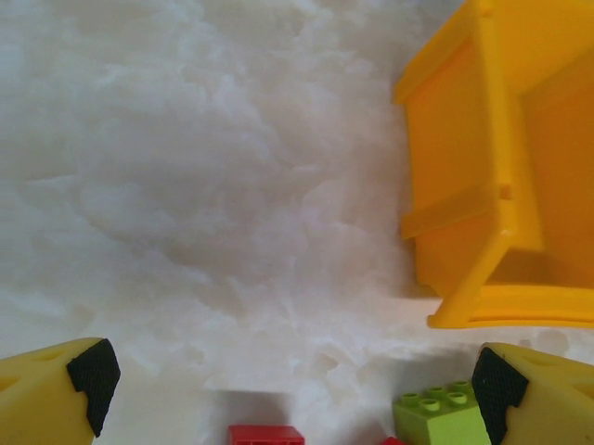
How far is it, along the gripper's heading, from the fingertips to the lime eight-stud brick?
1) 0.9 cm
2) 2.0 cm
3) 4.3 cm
3) 4.3 cm
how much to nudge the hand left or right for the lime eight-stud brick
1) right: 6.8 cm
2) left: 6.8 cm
1) right: 6.8 cm
